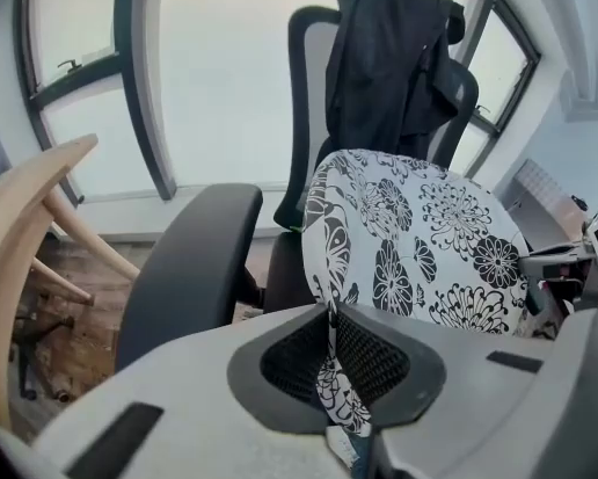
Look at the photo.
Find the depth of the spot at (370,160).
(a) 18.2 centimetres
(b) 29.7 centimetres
(a)
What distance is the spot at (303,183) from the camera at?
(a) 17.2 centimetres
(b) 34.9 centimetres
(b)
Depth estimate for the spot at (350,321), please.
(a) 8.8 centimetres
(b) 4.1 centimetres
(a)
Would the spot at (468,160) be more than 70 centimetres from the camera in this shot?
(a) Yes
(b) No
(a)
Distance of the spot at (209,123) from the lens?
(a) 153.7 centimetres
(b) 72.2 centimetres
(b)
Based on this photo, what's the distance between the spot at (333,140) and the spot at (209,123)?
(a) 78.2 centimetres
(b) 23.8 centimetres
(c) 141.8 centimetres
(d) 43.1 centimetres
(a)
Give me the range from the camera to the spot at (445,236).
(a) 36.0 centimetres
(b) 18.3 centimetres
(b)
